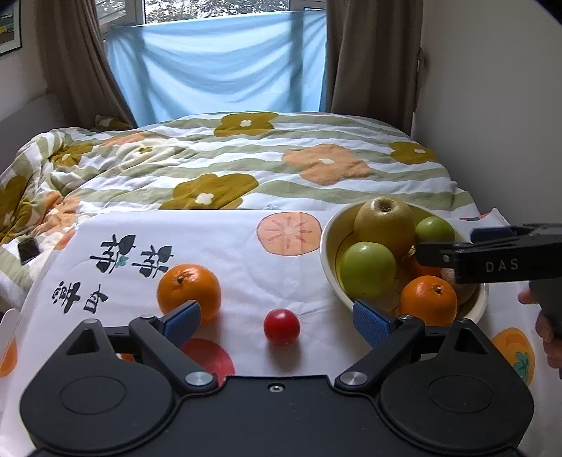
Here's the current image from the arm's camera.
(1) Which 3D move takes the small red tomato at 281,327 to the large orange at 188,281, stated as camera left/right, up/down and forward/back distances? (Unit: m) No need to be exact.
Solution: left 0.08 metres, up 0.04 metres and forward 0.00 metres
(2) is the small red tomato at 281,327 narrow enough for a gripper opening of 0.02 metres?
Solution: nope
